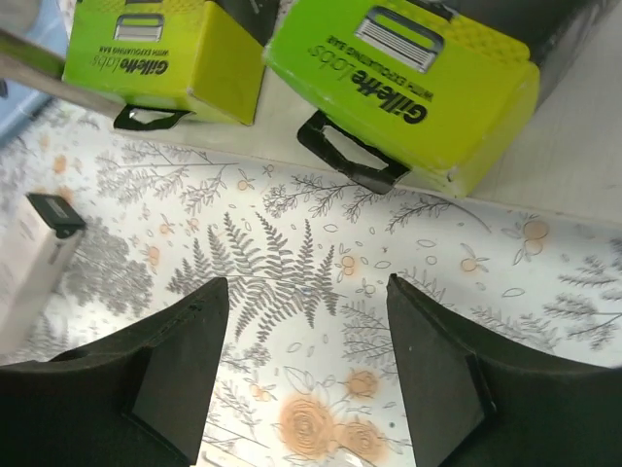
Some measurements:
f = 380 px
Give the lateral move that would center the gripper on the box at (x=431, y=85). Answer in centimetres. Best guess: 4 centimetres to the right.
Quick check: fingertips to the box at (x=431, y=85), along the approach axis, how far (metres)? 0.05 metres or so.
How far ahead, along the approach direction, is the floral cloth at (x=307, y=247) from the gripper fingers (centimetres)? Looks like 9 centimetres.
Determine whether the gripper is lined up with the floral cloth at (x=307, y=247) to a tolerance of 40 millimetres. no
